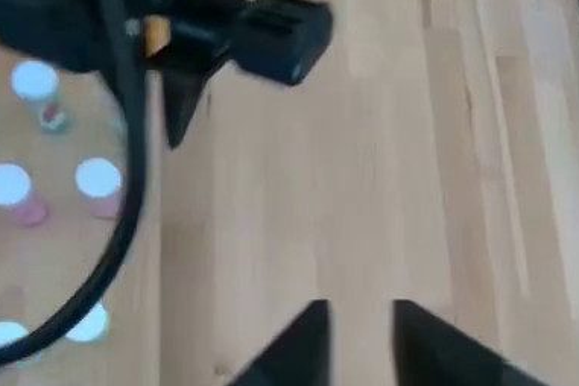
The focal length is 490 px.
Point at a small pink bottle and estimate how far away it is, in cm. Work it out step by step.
Position in the image: (9, 193)
Endpoints: (3, 207), (31, 179)
Size in pixels = √((31 − 3)² + (207 − 179)²) = 40 px
Real size ≈ 2.4 cm
Distance = focal length × real size ÷ size in pixels = 490 × 2.4 ÷ 40 = 29.4 cm
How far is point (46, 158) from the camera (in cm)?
37.2
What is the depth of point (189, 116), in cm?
27.9
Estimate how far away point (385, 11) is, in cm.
55.3
